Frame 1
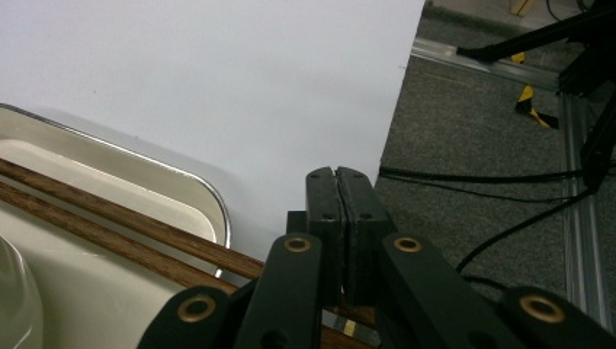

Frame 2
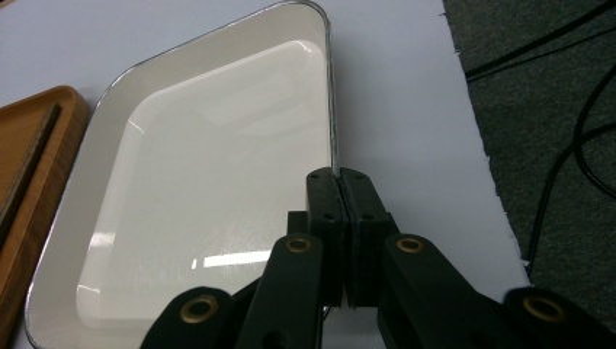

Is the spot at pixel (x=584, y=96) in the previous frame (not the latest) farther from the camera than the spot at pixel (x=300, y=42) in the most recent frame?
Yes
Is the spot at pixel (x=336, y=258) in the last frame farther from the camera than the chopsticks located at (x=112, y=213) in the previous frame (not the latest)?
No
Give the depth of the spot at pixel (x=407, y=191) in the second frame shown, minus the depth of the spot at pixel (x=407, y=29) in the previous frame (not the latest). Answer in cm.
-8.6 cm
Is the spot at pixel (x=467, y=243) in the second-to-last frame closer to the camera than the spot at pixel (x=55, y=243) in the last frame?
No
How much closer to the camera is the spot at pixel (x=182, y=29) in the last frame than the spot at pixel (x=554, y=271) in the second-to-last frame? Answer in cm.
54.0 cm
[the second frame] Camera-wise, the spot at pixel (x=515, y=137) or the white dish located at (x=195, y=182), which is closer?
The white dish located at (x=195, y=182)
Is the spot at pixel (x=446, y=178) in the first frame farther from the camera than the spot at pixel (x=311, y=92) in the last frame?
Yes
